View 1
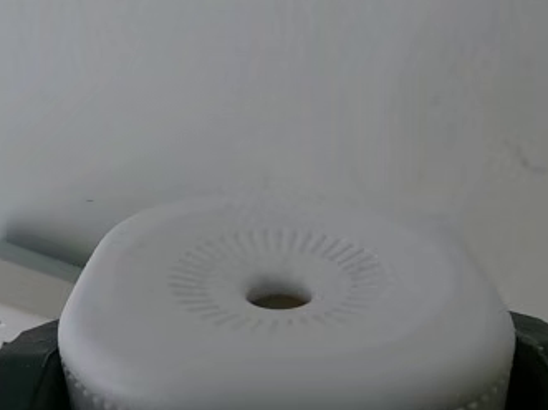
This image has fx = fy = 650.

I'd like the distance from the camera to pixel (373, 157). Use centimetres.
Pixel (373, 157) is at a depth of 26.2 cm.

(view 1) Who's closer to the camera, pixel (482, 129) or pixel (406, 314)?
Of pixel (406, 314) and pixel (482, 129), the one nearer the lens is pixel (406, 314).

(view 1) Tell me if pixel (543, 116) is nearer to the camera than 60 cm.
Yes

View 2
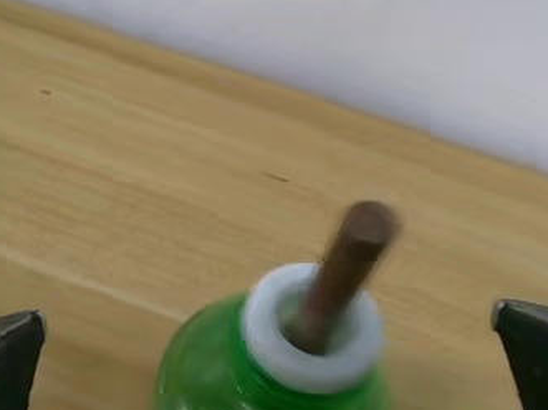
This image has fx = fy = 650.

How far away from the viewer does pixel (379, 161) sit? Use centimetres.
The distance from the camera to pixel (379, 161) is 20.9 cm.

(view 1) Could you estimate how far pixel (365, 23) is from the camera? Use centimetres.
The camera sees pixel (365, 23) at a depth of 22.8 cm.

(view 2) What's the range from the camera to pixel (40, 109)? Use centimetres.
The camera is separated from pixel (40, 109) by 19.1 cm.

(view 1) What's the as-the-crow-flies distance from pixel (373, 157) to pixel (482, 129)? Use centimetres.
The direct distance between pixel (373, 157) and pixel (482, 129) works out to 4.2 cm.

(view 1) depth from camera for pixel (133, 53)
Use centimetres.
The depth of pixel (133, 53) is 23.6 cm.

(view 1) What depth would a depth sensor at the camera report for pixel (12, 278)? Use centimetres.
The range from the camera to pixel (12, 278) is 24.1 cm.

